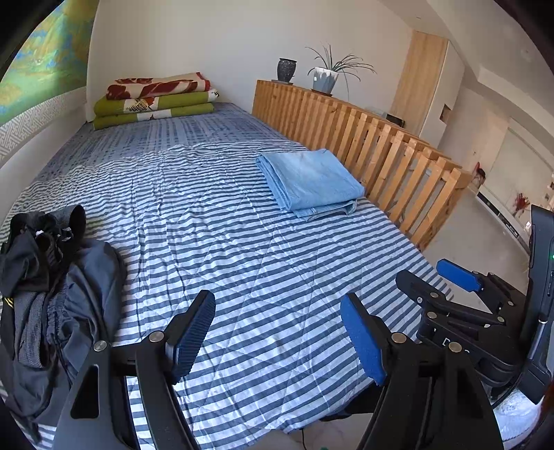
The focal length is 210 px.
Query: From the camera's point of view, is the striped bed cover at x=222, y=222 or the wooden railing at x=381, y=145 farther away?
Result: wooden railing
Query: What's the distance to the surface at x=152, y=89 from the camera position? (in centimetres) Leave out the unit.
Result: 92.4
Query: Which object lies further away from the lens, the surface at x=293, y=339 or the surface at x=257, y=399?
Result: surface at x=293, y=339
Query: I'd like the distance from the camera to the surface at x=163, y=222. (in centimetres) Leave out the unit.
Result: 43.2
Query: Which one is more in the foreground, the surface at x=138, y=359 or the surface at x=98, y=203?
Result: surface at x=138, y=359
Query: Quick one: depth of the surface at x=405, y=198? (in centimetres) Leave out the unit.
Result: 56.8
